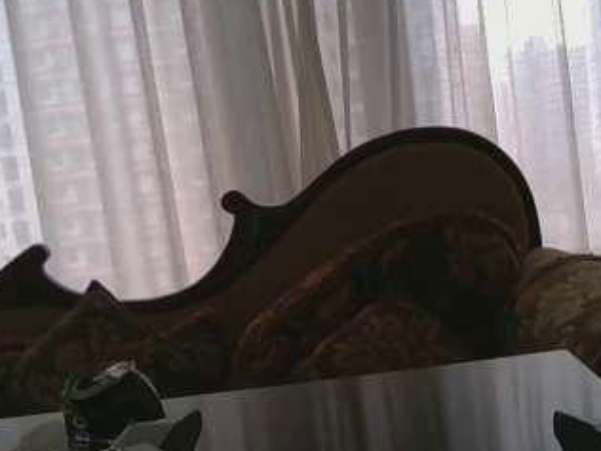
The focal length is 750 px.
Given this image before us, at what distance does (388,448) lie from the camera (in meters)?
0.583

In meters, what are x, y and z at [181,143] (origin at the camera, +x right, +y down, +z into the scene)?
(-0.404, -0.279, 2.596)

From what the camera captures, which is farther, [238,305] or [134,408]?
[238,305]

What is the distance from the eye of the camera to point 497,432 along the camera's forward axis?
1.919ft

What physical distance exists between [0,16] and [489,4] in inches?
65.16

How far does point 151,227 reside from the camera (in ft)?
8.612

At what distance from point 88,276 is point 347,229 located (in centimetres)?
111.8

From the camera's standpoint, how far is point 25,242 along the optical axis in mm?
2626

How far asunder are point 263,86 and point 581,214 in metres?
1.195

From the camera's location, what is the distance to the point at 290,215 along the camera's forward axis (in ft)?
6.628

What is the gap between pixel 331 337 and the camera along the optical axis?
65.46 inches

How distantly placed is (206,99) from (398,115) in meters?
0.661

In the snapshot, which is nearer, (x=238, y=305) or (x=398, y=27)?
(x=238, y=305)

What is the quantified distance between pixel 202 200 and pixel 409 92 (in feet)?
2.665

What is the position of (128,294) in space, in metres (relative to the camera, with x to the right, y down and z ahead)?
(-0.597, 0.241, 2.626)

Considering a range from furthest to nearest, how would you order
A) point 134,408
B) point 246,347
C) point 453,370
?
point 246,347
point 453,370
point 134,408

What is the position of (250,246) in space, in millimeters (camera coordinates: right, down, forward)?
(-133, 58, 2029)

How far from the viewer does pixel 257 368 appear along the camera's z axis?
5.676 ft

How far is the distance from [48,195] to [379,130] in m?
1.165

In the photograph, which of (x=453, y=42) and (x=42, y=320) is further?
(x=453, y=42)

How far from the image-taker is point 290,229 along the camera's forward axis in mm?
2011

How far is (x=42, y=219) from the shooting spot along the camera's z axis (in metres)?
2.631

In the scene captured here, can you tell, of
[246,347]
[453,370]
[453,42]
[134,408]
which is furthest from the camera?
[453,42]
